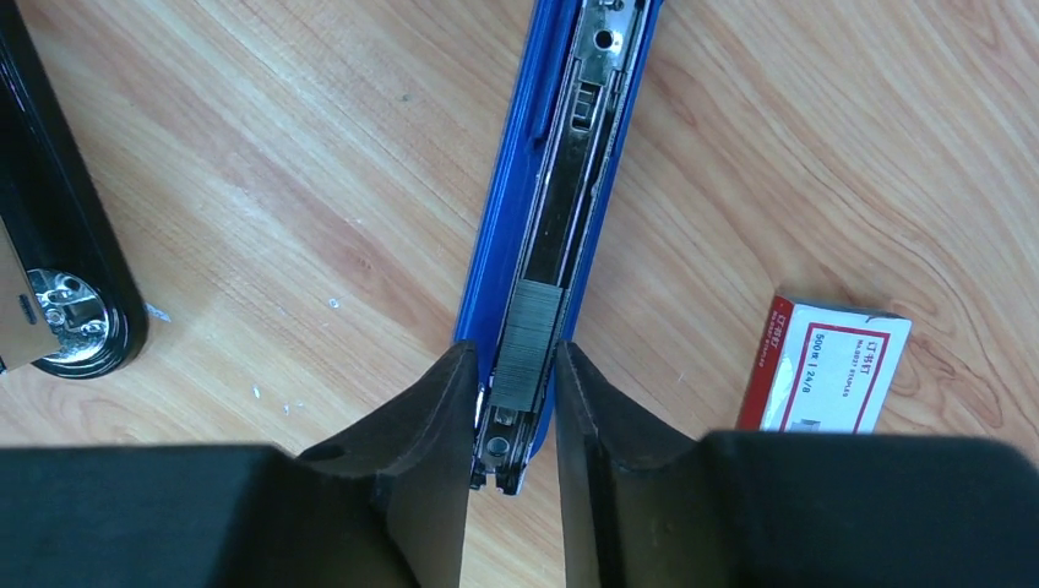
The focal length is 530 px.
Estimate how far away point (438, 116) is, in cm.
15.0
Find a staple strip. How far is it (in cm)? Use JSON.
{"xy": [529, 344], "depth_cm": 13.7}
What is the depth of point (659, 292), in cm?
16.7
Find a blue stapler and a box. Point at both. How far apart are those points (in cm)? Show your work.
Blue stapler: at (558, 184), depth ≈ 12.8 cm
Box: at (823, 368), depth ≈ 16.3 cm
Gap across the image ≈ 10.0 cm
Depth gap = 16.3 - 12.8 = 3.5 cm
Total distance = √(gap across the image² + depth gap²) = √(10.0² + 3.5²) = 10.6 cm
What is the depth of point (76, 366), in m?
0.154
